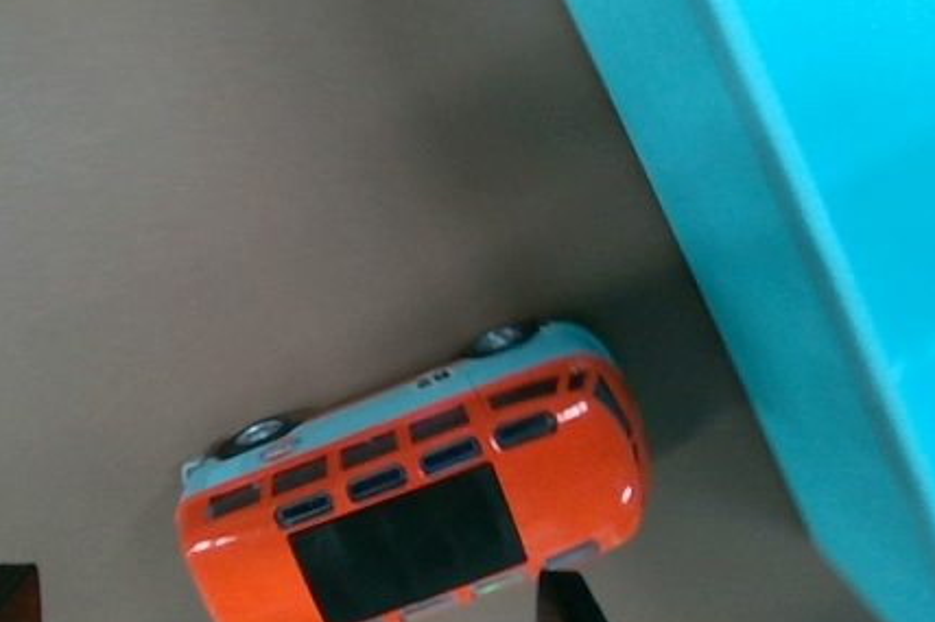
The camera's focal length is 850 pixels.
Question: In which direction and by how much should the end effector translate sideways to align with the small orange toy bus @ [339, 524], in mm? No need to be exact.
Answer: 8 to the right

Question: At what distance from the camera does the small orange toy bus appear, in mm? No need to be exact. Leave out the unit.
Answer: 197

